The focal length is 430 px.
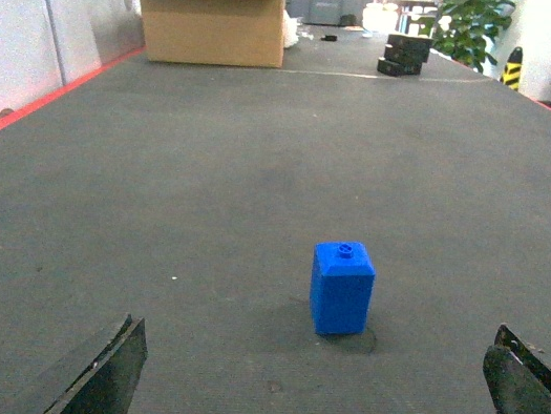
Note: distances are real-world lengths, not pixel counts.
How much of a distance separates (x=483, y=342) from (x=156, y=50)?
4.416 feet

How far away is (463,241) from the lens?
0.52 m

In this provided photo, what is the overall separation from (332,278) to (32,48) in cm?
97.5

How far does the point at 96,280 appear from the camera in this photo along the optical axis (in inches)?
16.82

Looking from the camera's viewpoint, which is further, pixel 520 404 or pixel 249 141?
pixel 249 141

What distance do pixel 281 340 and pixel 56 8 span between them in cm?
107.8

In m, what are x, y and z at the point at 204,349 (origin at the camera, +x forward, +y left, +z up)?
(0.352, 0.060, -0.120)

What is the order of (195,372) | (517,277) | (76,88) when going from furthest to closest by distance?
1. (76,88)
2. (517,277)
3. (195,372)

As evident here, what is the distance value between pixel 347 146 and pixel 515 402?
738 mm

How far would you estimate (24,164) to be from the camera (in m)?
0.68

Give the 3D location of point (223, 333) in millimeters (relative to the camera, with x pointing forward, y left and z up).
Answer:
(369, 46, -111)

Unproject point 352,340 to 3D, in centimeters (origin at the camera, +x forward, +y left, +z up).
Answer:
(36.5, -6.7, -11.7)

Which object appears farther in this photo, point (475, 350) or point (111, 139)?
point (111, 139)

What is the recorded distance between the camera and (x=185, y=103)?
3.331ft

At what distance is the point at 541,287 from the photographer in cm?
44.3

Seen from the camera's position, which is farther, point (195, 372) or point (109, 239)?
point (109, 239)

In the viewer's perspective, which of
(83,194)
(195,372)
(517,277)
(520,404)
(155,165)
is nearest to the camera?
(520,404)

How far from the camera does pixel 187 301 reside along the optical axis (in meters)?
0.40

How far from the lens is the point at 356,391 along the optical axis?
320mm

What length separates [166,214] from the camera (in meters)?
0.55

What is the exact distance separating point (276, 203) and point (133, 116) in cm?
48.7

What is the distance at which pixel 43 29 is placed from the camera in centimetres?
102.5

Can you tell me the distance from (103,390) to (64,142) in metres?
0.78
